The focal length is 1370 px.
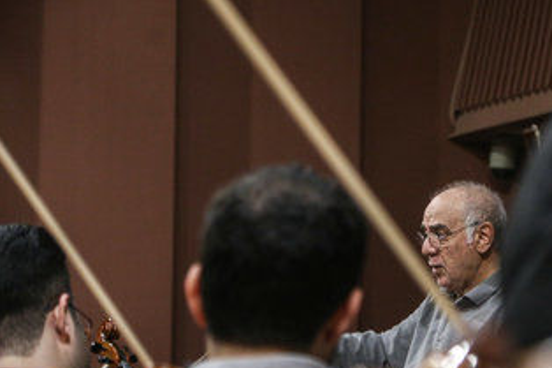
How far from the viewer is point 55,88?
6529mm

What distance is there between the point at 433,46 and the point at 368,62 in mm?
392

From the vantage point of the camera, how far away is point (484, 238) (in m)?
4.80

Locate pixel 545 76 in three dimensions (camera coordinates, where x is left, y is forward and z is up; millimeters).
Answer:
(-1367, 6915, 545)

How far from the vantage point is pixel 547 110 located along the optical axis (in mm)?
6826

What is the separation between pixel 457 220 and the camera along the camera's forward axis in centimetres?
485

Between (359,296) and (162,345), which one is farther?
(162,345)

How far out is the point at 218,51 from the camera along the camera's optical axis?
6.75m

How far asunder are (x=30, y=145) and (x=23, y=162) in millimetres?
88

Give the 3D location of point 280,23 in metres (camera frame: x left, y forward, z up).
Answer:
(-0.02, 6.76, 0.78)

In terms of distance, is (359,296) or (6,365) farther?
(6,365)

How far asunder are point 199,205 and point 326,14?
115 centimetres

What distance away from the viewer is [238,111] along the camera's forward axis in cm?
674

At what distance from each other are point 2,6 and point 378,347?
279 centimetres

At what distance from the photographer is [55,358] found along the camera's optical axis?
2.49 meters

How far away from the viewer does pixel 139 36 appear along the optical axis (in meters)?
6.55

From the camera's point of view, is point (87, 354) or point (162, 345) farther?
point (162, 345)

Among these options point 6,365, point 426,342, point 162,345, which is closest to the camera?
point 6,365

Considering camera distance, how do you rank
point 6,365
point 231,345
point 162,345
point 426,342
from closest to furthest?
point 231,345 → point 6,365 → point 426,342 → point 162,345

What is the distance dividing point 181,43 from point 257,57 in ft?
14.8

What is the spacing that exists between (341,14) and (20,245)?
453cm

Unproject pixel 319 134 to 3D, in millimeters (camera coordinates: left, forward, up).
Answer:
(-68, 2178, 78)

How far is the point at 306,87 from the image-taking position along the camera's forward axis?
6.76m
